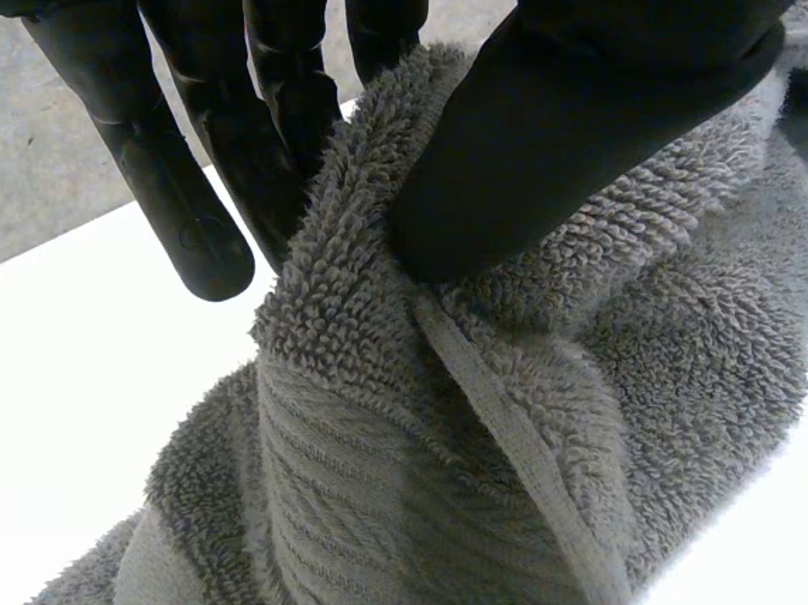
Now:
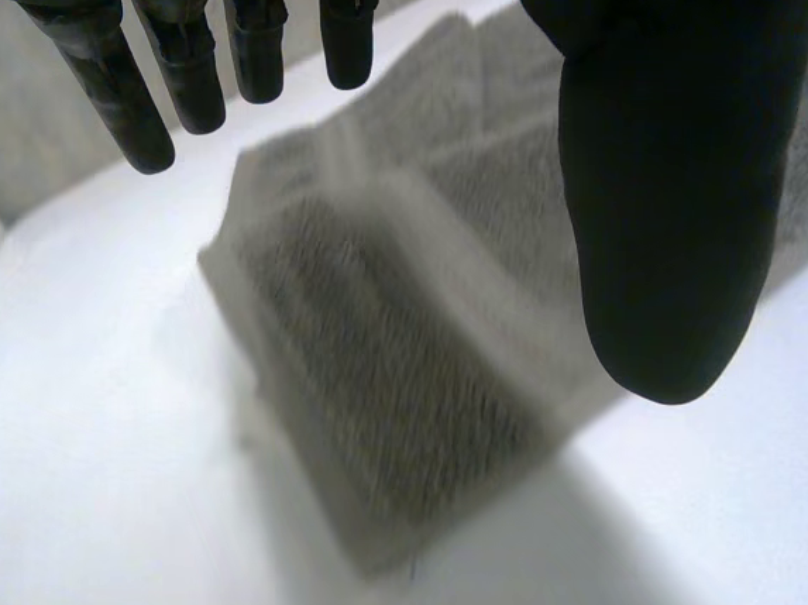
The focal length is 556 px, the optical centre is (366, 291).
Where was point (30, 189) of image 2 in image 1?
out of view
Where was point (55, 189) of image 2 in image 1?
out of view
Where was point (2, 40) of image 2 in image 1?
out of view
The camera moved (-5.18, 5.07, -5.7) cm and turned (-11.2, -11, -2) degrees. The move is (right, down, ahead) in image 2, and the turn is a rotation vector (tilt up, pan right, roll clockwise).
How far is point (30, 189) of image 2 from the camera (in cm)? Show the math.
Match in image 1: out of view, so can't triangulate
Depth ≈ 67.6 cm
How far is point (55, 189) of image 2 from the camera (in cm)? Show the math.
Match in image 1: out of view, so can't triangulate
Depth ≈ 68.4 cm
